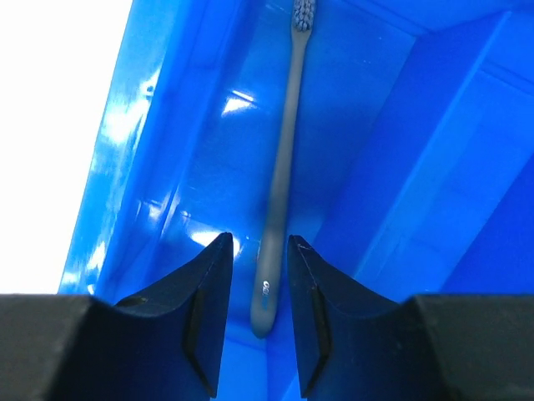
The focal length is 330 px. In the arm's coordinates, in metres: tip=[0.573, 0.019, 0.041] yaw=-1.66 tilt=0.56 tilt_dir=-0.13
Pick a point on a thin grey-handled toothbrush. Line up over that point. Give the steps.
Thin grey-handled toothbrush: pixel (264, 305)
Spot straight below the gripper: (258, 222)
Gap right in the image: about 0.004 m
Gap up in the image: about -0.041 m
Image right, in the arm's axes = (cos(yaw), sin(yaw)) = (cos(-1.66), sin(-1.66)) = (-0.089, -0.996)
Image up, in the arm's axes = (-sin(yaw), cos(yaw)) = (0.996, -0.089)
Move = gap right * image right + gap up * image up = 0.004 * (-0.089, -0.996) + (-0.041) * (0.996, -0.089) = (-0.041, 0.000) m
Target = tip + move = (0.573, 0.019) + (-0.041, 0.000) = (0.532, 0.019) m
Distance to move = sqrt((-0.041)^2 + 0.000^2) = 0.041 m
Lined up before the move (within 0.02 m)? 0.041 >= 0.02, so no
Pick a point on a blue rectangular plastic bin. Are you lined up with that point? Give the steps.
Blue rectangular plastic bin: pixel (175, 170)
Spot straight below the gripper: (258, 222)
Gap right in the image: about -0.040 m
Gap up in the image: about 0.028 m
Image right, in the arm's axes = (cos(yaw), sin(yaw)) = (cos(-1.66), sin(-1.66)) = (-0.089, -0.996)
Image up, in the arm's axes = (-sin(yaw), cos(yaw)) = (0.996, -0.089)
Move = gap right * image right + gap up * image up = -0.040 * (-0.089, -0.996) + 0.028 * (0.996, -0.089) = (0.031, 0.037) m
Target = tip + move = (0.573, 0.019) + (0.031, 0.037) = (0.604, 0.056) m
Distance to move = sqrt(0.031^2 + 0.037^2) = 0.048 m
Lined up (within 0.02 m)? 0.048 >= 0.02, so no
